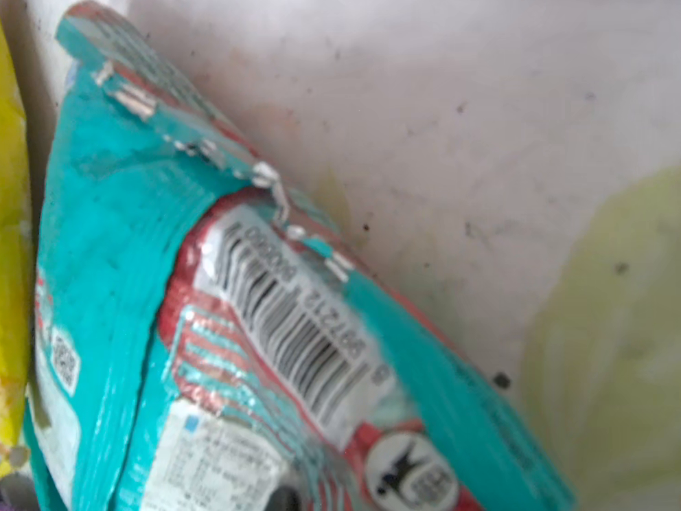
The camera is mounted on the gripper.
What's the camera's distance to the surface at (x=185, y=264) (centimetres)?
about 8.1 cm

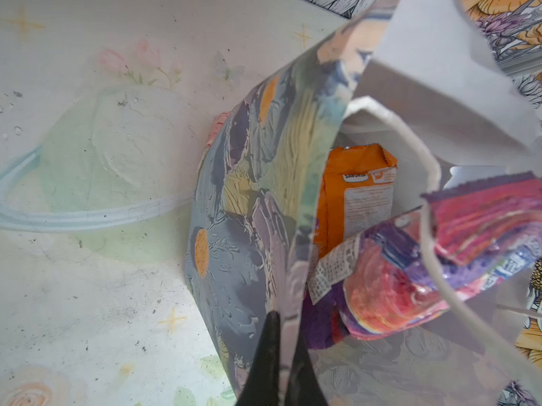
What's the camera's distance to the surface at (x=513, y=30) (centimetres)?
about 45.4 cm

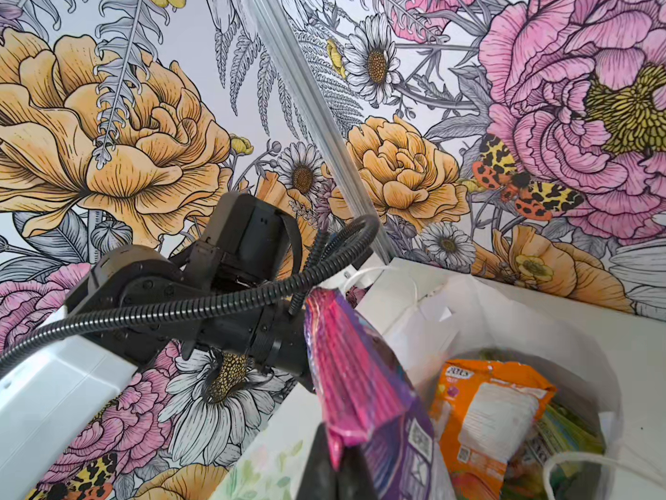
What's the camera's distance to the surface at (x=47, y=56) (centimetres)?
about 39.6 cm

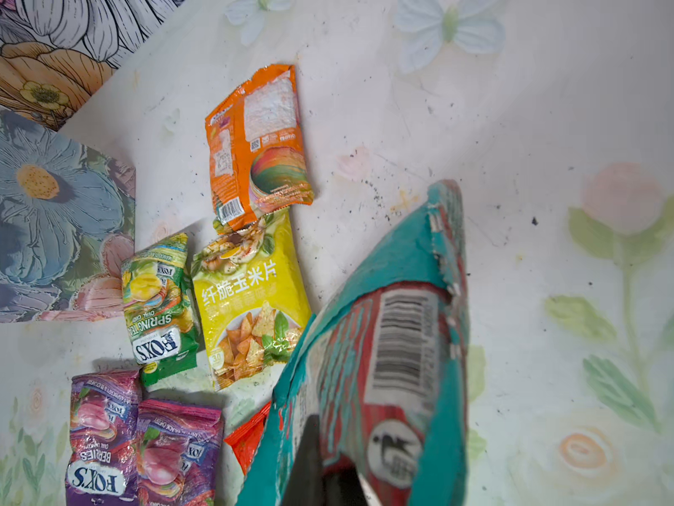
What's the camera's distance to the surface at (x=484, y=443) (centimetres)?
about 21.0 cm

